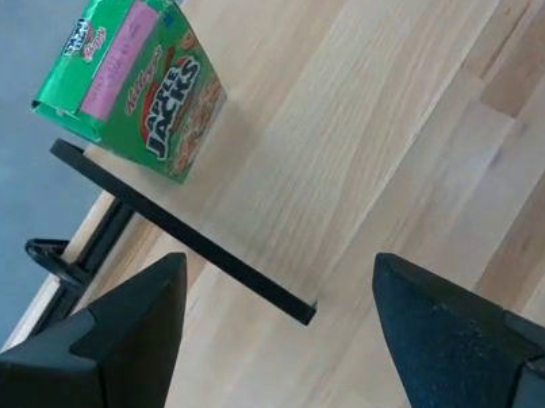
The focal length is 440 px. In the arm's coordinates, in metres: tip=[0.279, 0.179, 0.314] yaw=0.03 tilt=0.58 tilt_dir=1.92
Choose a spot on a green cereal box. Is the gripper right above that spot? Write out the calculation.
Green cereal box: pixel (130, 92)
Spot straight below the gripper: (319, 281)
Offset right in the image ≈ -0.078 m
Offset up in the image ≈ 0.084 m
Image right, in the arm's axes = (cos(yaw), sin(yaw)) = (cos(0.03), sin(0.03)) = (1.000, 0.030)
Image up, in the arm's axes = (-sin(yaw), cos(yaw)) = (-0.030, 1.000)
Move = offset right × image right + offset up × image up = -0.078 × (1.000, 0.030) + 0.084 × (-0.030, 1.000) = (-0.081, 0.082) m
Target = tip + move = (0.279, 0.179) + (-0.081, 0.082) = (0.198, 0.261) m
Length of the move = √((-0.081)² + 0.082²) = 0.115 m
Lined up (within 0.02 m)? 0.115 ≥ 0.02, so no
